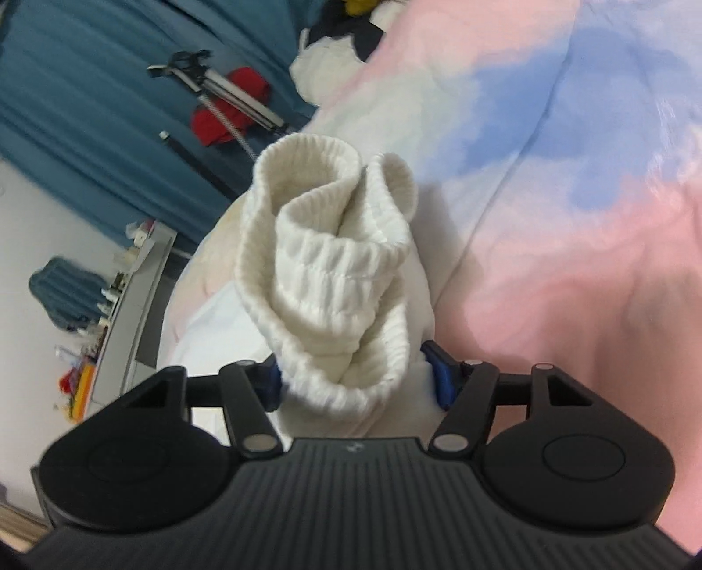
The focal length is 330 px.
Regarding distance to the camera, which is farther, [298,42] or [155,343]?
[155,343]

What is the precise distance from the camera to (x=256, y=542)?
1.33 inches

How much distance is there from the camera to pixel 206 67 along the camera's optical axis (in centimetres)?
105.1

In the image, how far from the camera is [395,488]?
4.7 centimetres

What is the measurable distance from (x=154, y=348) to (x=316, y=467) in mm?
1994

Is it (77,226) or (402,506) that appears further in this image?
(77,226)

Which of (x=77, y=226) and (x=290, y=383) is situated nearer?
(x=290, y=383)

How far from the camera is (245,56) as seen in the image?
1.225 metres

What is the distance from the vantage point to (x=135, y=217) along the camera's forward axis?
1.756 metres

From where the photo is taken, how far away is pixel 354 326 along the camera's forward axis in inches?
4.49

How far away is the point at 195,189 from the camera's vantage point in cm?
166.4

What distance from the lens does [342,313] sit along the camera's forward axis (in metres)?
0.111

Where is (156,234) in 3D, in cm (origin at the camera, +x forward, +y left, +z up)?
(165.8, 118.4, 24.1)

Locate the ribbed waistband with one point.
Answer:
(334, 263)

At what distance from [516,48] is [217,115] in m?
1.338

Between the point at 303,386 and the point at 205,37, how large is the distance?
170.2cm

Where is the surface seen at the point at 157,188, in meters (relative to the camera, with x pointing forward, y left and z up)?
(1.629, 1.185, 0.515)

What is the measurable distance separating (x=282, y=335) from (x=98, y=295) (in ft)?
7.253
